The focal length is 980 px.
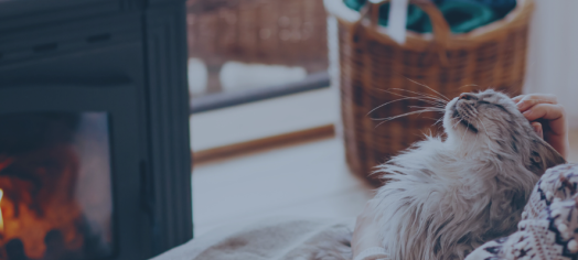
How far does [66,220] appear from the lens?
63.5 inches

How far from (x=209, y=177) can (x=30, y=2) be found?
1099 mm

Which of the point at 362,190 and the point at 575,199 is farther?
the point at 362,190

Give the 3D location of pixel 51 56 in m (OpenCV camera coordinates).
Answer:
(-0.35, -0.11, 1.45)

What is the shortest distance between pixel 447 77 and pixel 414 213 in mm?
1130

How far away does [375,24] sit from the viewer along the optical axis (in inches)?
84.6

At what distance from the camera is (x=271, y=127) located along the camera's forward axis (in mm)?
2598

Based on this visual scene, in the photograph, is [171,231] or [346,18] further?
[346,18]

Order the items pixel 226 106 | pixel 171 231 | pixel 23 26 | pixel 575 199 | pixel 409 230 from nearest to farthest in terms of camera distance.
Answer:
pixel 575 199
pixel 409 230
pixel 23 26
pixel 171 231
pixel 226 106

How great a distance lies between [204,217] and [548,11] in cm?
101

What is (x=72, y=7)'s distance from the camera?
4.67 feet

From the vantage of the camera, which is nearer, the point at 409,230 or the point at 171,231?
the point at 409,230

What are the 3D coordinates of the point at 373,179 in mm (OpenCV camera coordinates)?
(202, 117, 2324)

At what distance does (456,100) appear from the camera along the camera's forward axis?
1.04 metres

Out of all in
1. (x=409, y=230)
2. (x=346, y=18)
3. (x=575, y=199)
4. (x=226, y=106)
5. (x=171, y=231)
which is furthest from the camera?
(x=226, y=106)

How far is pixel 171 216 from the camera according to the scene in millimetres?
1643

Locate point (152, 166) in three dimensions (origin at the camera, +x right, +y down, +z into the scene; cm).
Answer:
(-22, 6, 160)

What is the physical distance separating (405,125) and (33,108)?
3.34 feet

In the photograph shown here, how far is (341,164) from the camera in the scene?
8.07 feet

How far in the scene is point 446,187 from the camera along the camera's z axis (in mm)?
1017

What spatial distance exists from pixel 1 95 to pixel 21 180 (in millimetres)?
196

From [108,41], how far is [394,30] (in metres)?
0.79

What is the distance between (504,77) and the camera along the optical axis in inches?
87.8
